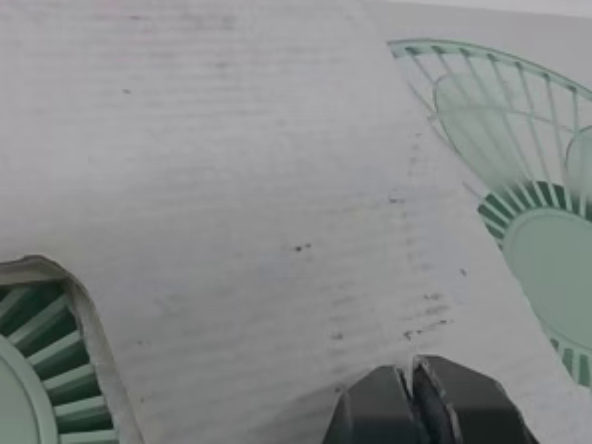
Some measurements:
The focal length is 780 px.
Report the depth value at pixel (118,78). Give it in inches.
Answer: About 4.8 in
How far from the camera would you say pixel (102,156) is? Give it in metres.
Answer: About 0.113 m
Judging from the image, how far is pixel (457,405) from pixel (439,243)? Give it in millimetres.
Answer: About 52 mm
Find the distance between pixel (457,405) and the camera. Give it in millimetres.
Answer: About 78 mm
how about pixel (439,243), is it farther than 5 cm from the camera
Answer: Yep
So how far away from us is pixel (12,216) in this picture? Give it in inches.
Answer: About 4.1 in
